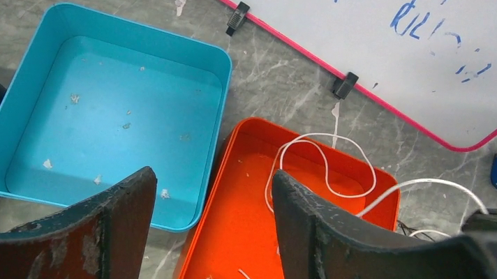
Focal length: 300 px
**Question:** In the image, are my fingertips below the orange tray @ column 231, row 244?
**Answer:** No.

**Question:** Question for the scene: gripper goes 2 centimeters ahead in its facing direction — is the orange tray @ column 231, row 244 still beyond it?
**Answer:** Yes.

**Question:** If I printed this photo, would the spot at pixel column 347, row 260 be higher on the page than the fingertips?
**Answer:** No.

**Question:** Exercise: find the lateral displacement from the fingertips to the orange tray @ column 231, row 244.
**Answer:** About 1.2 centimeters to the right, I think.

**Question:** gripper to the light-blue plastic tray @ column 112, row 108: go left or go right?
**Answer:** It's left for the light-blue plastic tray @ column 112, row 108.

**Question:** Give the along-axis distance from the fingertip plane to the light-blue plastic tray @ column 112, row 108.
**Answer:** 14.6 centimeters.

